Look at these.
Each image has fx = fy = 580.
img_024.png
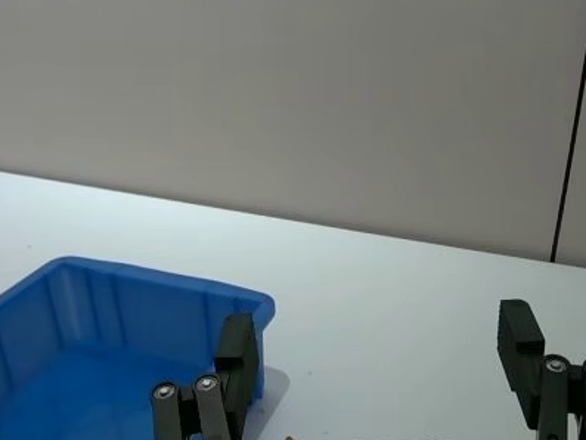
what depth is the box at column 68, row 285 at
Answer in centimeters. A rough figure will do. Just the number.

45

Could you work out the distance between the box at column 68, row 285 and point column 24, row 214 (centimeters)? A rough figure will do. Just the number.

26

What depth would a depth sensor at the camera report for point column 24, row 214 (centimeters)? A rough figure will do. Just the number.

67

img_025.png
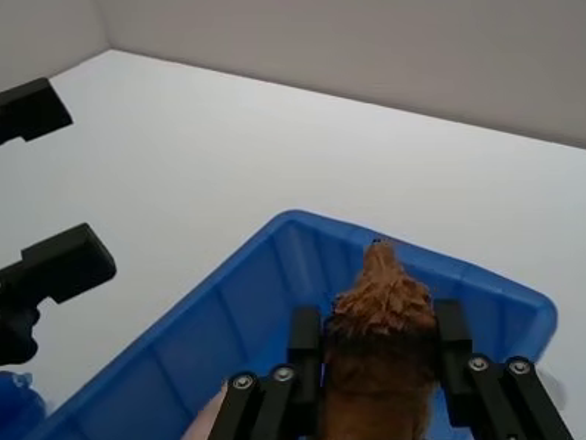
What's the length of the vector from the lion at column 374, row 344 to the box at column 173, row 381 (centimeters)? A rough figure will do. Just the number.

20

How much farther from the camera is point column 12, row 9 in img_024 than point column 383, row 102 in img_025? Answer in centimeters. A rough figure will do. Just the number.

9

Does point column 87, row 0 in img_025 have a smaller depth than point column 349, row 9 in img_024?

no

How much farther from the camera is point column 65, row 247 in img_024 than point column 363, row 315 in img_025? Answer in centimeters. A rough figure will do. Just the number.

46

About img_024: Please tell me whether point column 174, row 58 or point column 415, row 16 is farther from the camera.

point column 174, row 58

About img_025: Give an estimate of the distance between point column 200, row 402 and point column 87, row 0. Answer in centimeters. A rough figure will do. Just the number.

69

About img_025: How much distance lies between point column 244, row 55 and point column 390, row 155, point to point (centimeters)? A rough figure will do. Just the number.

27

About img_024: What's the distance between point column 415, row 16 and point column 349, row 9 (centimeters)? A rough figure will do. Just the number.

6

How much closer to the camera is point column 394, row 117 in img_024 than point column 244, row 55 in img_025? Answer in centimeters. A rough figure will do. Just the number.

14

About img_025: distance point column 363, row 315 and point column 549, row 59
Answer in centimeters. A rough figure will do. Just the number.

38

